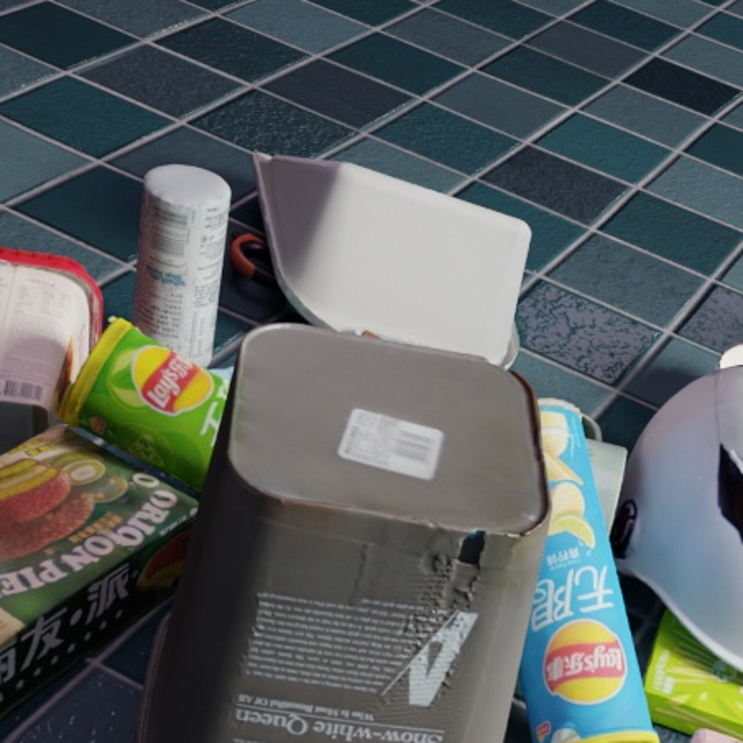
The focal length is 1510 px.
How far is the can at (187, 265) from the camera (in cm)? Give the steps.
Opposite edges: (190, 165), (168, 348)
Physical size ≈ 12.9 cm
Apparent size = √((190 − 168)² + (348 − 165)²) = 184 px
Depth = focal length × physical size / apparent size = 1510 × 12.9 / 184 = 105.9 cm
